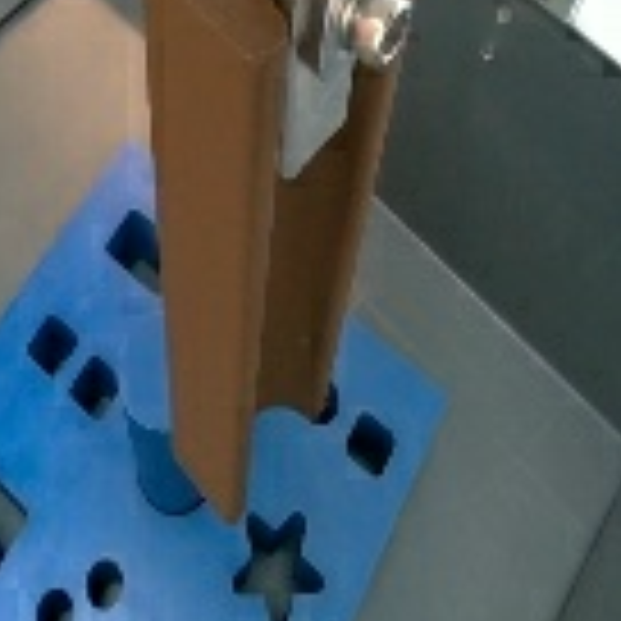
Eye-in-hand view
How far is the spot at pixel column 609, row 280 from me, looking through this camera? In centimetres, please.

43.5 cm.

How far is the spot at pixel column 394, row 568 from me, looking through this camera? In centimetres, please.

43.1 cm.

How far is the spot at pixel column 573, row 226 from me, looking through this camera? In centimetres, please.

43.4 cm.

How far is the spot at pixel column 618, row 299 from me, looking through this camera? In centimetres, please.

43.7 cm.

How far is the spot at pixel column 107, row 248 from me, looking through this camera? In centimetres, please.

42.0 cm.

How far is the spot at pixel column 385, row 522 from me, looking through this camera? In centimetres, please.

38.8 cm.

